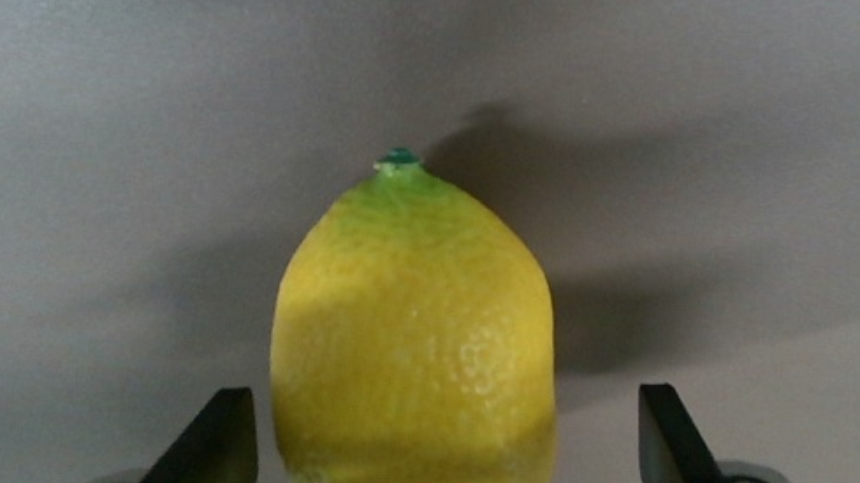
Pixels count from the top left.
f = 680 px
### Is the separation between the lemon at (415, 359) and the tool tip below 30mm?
No.

